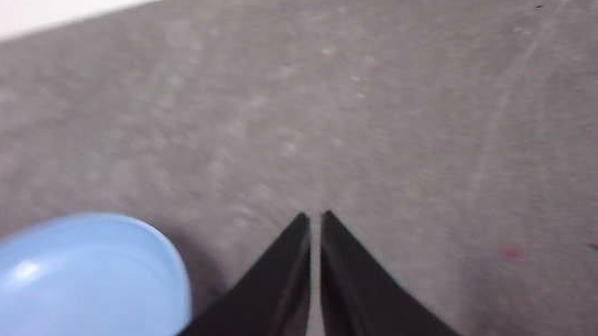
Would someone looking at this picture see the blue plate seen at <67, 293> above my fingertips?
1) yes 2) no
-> 2
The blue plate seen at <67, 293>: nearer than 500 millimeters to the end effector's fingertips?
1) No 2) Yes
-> 2
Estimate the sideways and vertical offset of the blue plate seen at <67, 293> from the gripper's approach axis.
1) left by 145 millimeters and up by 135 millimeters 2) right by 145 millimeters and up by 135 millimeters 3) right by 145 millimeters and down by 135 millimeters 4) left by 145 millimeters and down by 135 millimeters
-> 4
